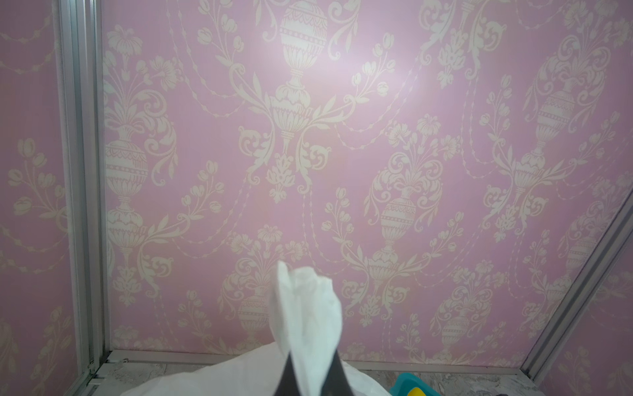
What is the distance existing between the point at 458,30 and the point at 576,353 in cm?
88.2

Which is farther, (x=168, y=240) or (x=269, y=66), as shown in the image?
(x=168, y=240)

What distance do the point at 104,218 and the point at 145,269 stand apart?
0.122 m

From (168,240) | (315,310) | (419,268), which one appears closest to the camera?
(315,310)

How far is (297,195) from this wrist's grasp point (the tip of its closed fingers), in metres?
0.373

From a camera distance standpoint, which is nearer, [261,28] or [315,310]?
[315,310]

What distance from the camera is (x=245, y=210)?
1.503 feet

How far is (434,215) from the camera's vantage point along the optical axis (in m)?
0.516

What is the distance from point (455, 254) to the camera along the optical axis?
55.6cm

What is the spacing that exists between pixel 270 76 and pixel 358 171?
238 millimetres

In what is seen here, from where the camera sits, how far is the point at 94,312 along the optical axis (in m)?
0.449

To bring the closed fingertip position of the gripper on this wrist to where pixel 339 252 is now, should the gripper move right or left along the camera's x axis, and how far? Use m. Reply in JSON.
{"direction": "right", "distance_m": 0.060}

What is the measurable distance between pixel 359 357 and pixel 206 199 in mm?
556

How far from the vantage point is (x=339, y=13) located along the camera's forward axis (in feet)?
1.250

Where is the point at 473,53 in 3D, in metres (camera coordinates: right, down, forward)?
(0.306, -0.251, 0.426)

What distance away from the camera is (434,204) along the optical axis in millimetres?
508

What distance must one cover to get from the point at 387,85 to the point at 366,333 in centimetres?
56.3

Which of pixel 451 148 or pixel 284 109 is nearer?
pixel 284 109

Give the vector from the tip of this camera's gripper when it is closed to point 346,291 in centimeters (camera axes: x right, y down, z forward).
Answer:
(8.0, 17.3, 45.1)

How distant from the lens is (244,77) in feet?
1.283

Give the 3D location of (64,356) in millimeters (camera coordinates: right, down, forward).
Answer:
(-475, 288, 421)

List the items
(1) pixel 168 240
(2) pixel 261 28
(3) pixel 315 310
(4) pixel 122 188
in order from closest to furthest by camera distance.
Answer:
1. (3) pixel 315 310
2. (2) pixel 261 28
3. (4) pixel 122 188
4. (1) pixel 168 240

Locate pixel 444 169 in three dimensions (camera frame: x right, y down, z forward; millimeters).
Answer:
(286, -51, 487)

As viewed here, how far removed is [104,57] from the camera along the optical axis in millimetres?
358

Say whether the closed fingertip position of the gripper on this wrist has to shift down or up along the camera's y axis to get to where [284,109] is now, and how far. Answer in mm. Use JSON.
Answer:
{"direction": "up", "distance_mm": 199}

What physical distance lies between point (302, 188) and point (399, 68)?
0.283 meters

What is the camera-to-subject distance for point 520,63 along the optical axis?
1.446 ft
